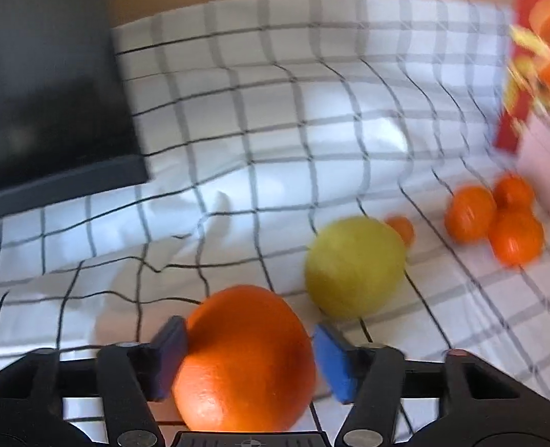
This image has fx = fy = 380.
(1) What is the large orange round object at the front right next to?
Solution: It is between the dark gripper fingers at the bottom of the photo.
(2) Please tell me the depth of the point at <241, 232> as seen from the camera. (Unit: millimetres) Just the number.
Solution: 289
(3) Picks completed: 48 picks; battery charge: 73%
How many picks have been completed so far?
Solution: 48 picks have been completed so far.
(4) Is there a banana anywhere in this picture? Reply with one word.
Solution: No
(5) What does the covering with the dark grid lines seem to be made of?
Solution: Woven fabric
